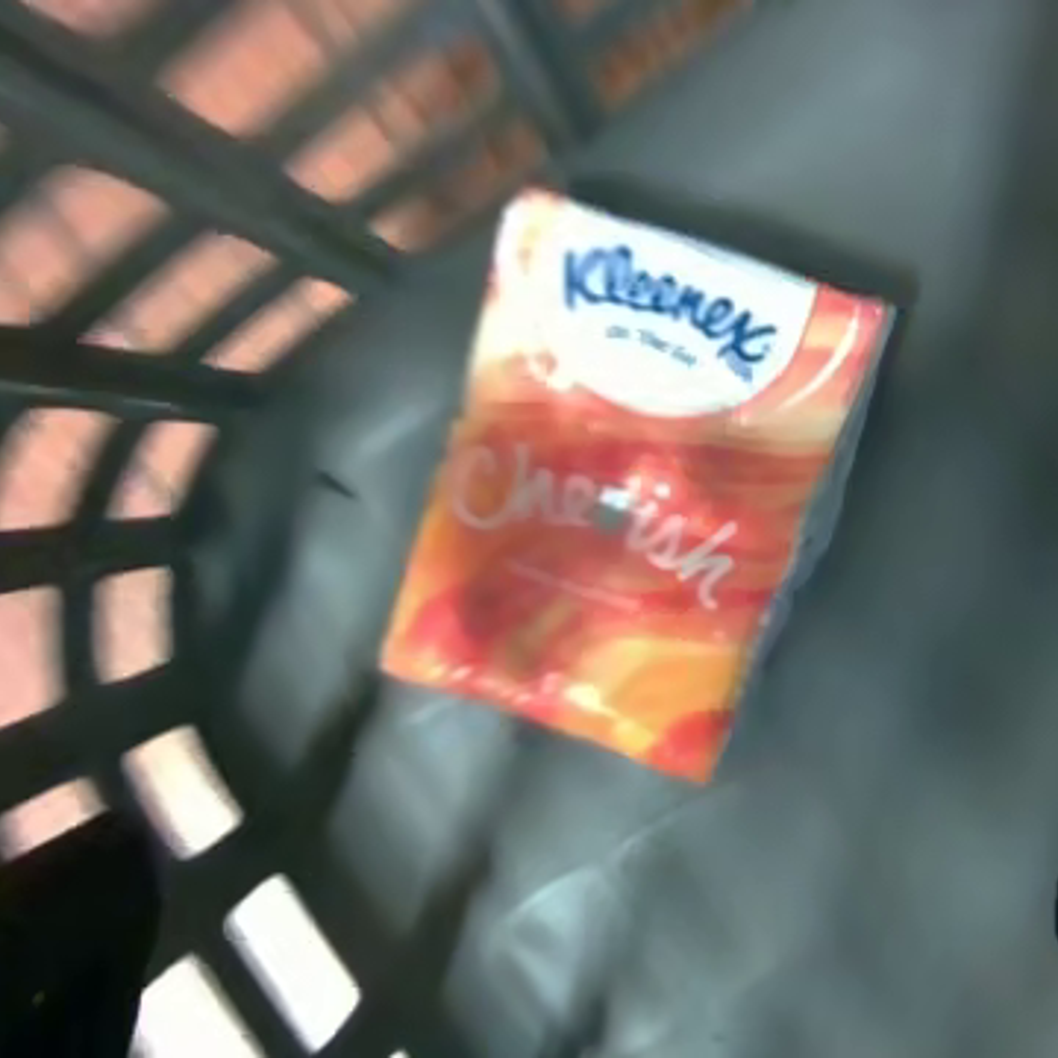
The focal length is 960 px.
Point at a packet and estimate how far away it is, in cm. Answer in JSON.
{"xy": [636, 498], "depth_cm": 13.6}
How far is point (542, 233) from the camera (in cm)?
13.2
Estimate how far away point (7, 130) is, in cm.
7.8
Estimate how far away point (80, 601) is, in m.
0.138
